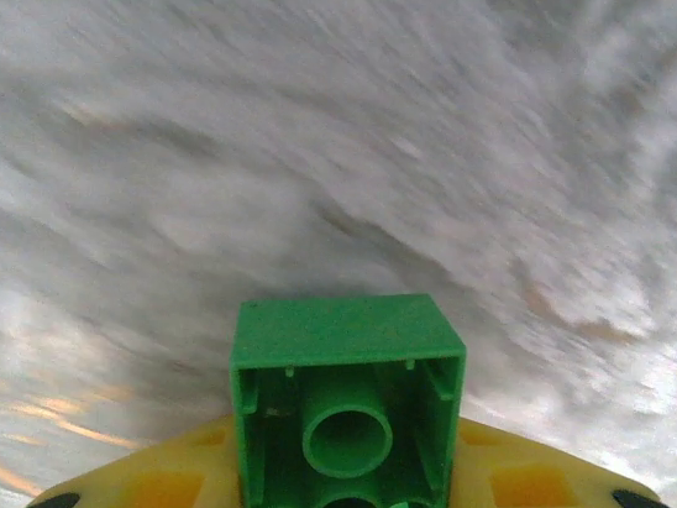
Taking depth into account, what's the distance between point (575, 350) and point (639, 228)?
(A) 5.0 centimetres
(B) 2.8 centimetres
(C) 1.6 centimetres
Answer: B
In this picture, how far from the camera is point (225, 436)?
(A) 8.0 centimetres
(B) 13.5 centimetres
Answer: A
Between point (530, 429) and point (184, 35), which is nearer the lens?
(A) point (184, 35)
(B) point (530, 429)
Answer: A
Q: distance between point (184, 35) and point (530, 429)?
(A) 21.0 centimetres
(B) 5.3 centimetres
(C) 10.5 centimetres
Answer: C
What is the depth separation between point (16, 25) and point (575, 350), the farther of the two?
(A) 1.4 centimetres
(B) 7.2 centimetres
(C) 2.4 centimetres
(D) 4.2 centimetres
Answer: D
